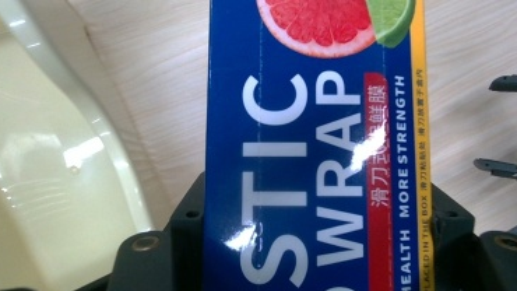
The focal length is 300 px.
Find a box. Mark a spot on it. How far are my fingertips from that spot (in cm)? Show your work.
Where the fingertips would meet: pixel (304, 185), depth: about 11.2 cm
Box: pixel (319, 246), depth: about 7.0 cm
Ahead = object depth - fingertip depth = 7.0 - 11.2 = -4.2 cm
Right of the fingertips: about 0.0 cm
Down from the fingertips: about 1.2 cm
Total distance = sqrt(ahead^2 + right^2 + down^2) = sqrt((-4.2)^2 + 0.0^2 + 1.2^2) = 4.4 cm
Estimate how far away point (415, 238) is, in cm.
7.2
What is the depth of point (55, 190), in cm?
29.5
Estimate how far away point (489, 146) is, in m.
0.408
